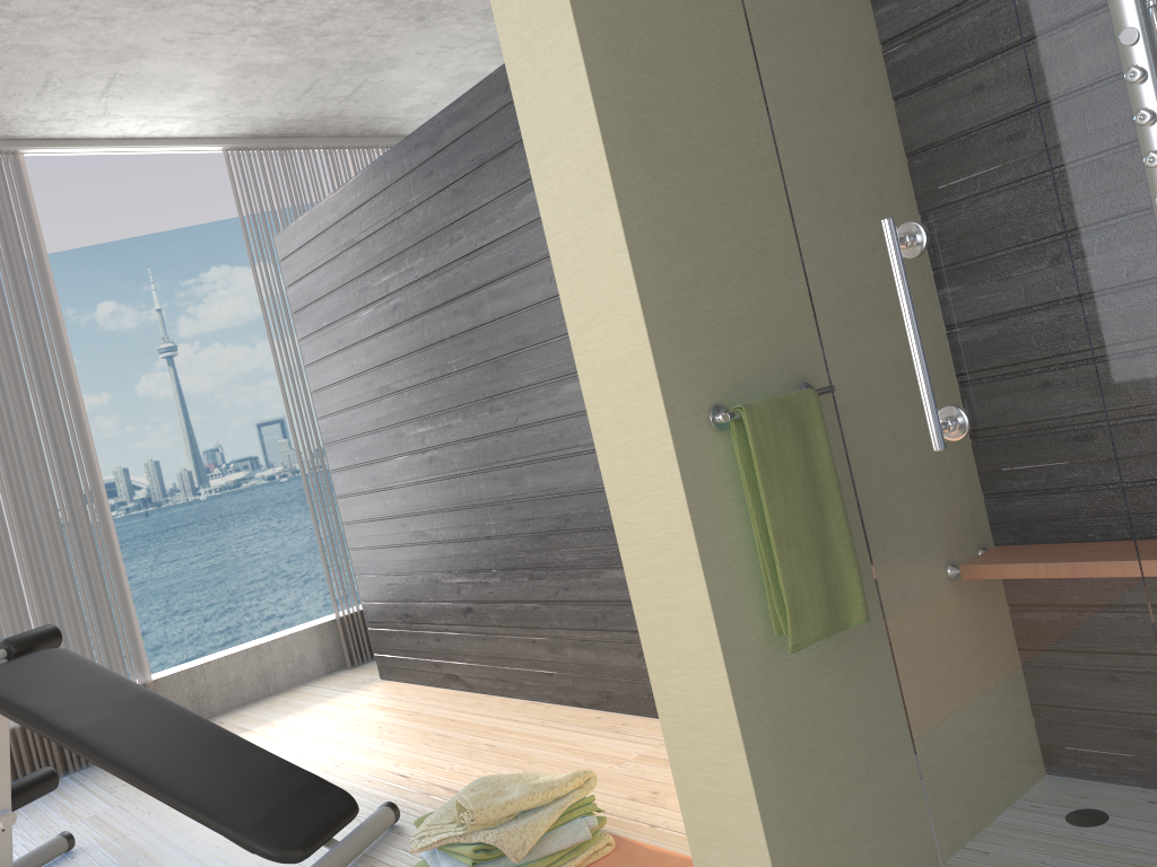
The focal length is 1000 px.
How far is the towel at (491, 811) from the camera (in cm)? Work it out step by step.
Opposite edges: (410, 849), (595, 776)
Real size ≈ 47.2 cm
Size in the image = √((595 - 410)² + (849 - 776)²) = 199 px
Depth = focal length × real size / size in the image = 1000 × 47.2 / 199 = 237.2 cm
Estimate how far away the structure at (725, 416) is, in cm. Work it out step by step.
Opposite edges: (710, 423), (829, 383)
Real size ≈ 22.2 cm
Size in the image = √((829 - 710)² + (423 - 383)²) = 126 px
Depth = focal length × real size / size in the image = 1000 × 22.2 / 126 = 176.2 cm
